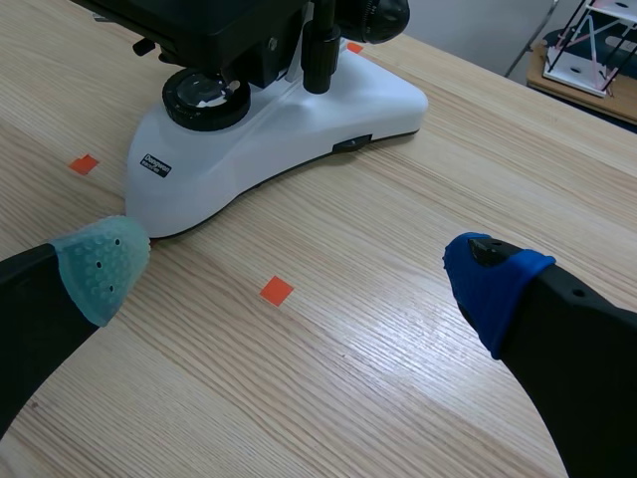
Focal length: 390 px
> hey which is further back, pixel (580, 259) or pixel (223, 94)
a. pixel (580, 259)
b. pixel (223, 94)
a. pixel (580, 259)
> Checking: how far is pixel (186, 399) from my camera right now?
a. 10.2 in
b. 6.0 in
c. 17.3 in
a. 10.2 in
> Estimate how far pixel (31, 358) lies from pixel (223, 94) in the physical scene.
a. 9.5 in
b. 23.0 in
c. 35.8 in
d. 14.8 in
a. 9.5 in
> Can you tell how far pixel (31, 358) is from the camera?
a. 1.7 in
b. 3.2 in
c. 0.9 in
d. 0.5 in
b. 3.2 in
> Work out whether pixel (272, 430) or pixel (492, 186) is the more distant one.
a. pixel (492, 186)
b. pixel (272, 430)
a. pixel (492, 186)
